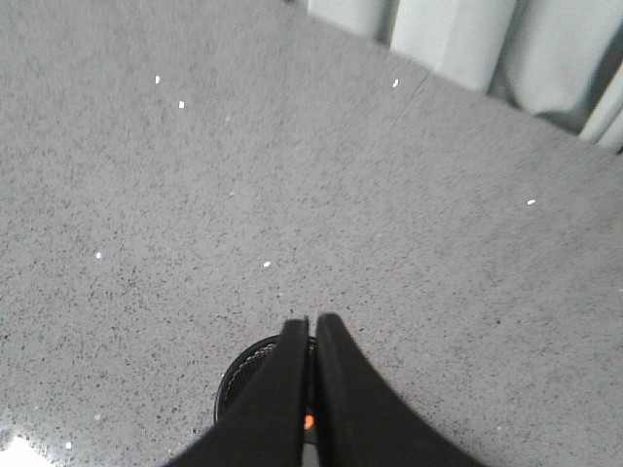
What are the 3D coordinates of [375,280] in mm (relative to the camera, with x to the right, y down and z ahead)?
(55, 52, 433)

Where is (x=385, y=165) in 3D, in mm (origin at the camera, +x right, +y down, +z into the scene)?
(75, -61, 503)

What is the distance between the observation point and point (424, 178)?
1.637 feet

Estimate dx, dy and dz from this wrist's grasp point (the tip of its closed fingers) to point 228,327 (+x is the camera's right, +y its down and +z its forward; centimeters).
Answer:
(-7.3, 5.5, 28.2)

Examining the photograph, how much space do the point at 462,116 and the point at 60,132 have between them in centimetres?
43.3

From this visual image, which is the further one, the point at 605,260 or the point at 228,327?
the point at 605,260

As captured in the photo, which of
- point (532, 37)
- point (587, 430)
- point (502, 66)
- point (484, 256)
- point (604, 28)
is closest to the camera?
point (587, 430)

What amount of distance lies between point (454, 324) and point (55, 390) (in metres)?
0.32

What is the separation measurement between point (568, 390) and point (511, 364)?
48 mm

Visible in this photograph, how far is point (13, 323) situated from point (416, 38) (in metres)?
0.51

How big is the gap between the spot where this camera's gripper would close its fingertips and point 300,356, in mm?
27

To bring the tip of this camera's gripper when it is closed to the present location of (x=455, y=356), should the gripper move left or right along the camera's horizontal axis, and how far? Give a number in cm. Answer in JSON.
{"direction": "right", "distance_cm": 11.7}

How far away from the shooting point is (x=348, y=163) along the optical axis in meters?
0.50

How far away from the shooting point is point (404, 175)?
0.50m

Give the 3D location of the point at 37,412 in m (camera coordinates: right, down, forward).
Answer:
(-0.205, 0.139, 0.354)

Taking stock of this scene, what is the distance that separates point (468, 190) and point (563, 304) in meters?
0.14

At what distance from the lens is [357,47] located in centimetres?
59.5

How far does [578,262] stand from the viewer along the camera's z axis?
0.46 metres

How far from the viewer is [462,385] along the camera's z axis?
39.0 cm

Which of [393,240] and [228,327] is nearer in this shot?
[228,327]

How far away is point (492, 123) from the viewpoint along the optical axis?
0.55 metres

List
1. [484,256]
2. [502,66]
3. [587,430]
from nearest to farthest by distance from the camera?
[587,430], [484,256], [502,66]

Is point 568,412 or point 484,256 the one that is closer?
point 568,412

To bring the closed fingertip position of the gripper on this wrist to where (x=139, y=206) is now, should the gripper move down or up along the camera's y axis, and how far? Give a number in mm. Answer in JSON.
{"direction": "up", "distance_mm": 48}

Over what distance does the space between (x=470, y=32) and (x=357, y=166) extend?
19.8 centimetres

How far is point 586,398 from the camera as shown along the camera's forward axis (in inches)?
15.44

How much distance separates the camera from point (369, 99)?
0.55 meters
